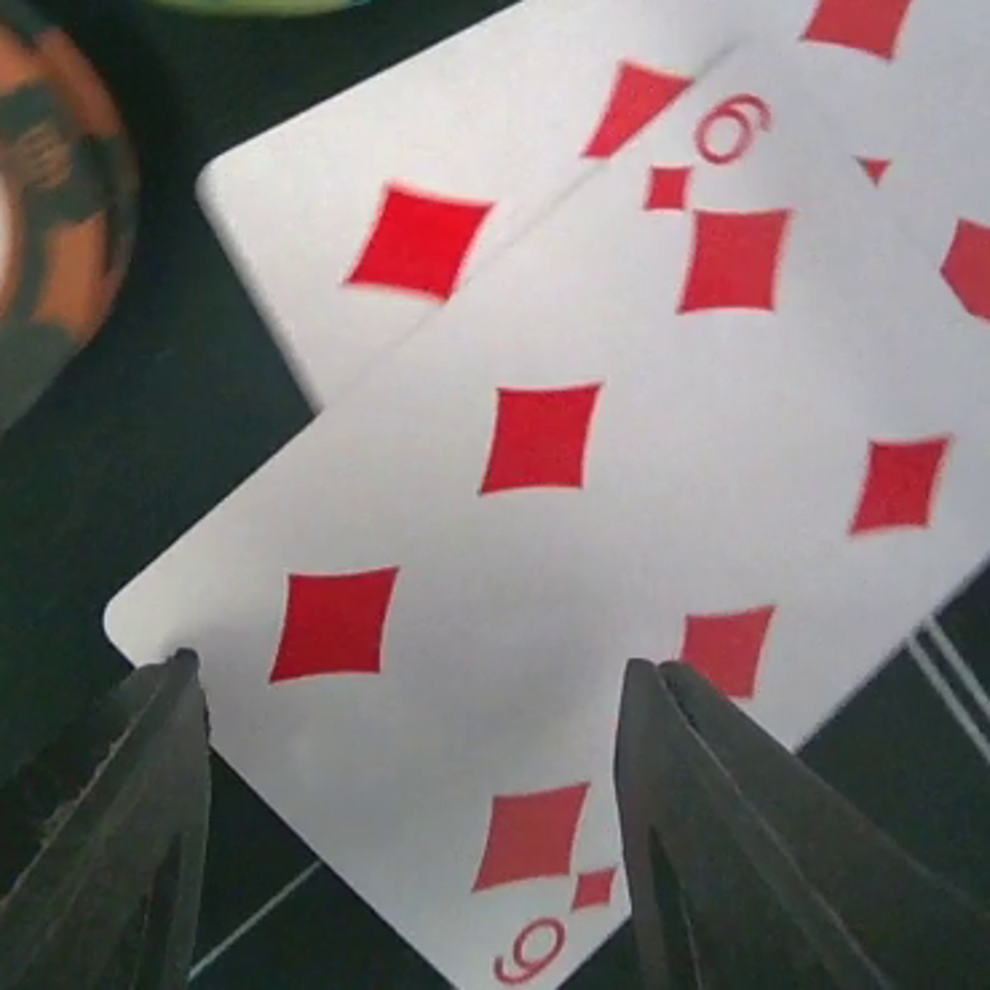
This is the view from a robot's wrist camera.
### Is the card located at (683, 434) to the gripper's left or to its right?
Right.

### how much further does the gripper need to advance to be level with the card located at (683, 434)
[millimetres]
19 millimetres.

